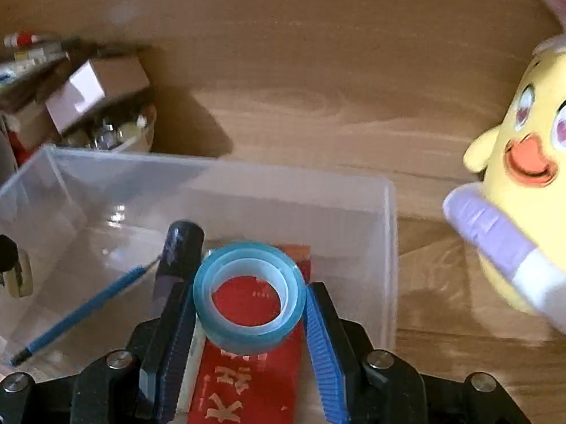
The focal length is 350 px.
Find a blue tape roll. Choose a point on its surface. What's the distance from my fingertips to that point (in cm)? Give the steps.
Where the fingertips would meet: at (247, 304), depth ≈ 12.9 cm
Blue tape roll: at (263, 262), depth ≈ 12.5 cm
Forward = object depth - fingertip depth = 12.5 - 12.9 = -0.4 cm
Right of the fingertips ≈ 0.5 cm
Down from the fingertips ≈ -1.7 cm
Distance = sqrt(forward^2 + right^2 + down^2) = sqrt((-0.4)^2 + 0.5^2 + (-1.7)^2) = 1.8 cm
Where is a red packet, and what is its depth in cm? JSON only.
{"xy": [244, 400], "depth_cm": 16.6}
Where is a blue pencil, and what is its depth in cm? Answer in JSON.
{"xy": [126, 280], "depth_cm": 23.1}
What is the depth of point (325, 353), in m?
0.09
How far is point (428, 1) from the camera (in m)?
0.20
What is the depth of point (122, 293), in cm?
23.4
